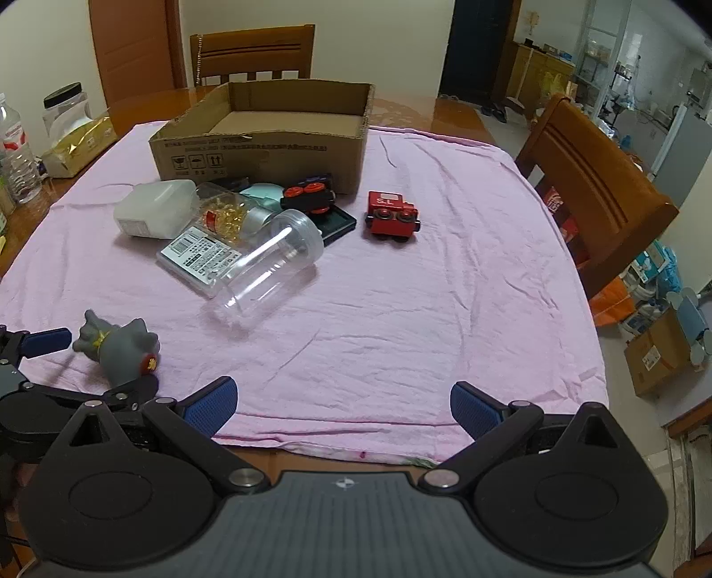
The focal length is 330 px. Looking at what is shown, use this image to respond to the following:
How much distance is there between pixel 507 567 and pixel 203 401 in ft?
0.328

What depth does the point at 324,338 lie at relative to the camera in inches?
10.04

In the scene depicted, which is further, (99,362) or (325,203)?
(325,203)

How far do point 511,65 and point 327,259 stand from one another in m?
3.840

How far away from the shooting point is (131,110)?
579 millimetres

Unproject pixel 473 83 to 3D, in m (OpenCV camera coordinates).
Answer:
(1.479, -2.582, 3.014)

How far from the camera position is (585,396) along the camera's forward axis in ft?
0.743

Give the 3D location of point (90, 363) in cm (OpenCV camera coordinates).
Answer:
(-22.1, 5.1, 22.0)

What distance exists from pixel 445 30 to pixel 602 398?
86.54 inches

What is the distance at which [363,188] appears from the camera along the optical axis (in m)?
0.378

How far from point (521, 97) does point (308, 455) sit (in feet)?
13.137

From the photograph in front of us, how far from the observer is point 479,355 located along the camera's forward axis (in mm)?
252

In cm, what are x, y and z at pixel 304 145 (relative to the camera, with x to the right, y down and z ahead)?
(-4.3, -16.4, 31.0)

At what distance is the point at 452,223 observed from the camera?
0.346 m

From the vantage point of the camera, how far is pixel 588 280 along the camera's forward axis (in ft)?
1.206

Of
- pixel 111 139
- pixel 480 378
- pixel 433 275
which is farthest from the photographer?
pixel 111 139

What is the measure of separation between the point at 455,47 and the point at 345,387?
4007 mm

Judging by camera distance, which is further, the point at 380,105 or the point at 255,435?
the point at 380,105

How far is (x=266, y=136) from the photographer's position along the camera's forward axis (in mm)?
302

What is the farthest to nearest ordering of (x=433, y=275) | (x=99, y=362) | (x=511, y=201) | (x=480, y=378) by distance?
(x=511, y=201) → (x=433, y=275) → (x=480, y=378) → (x=99, y=362)

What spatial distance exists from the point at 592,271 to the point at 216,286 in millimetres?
450

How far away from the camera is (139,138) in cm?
46.5

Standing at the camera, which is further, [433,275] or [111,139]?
[111,139]
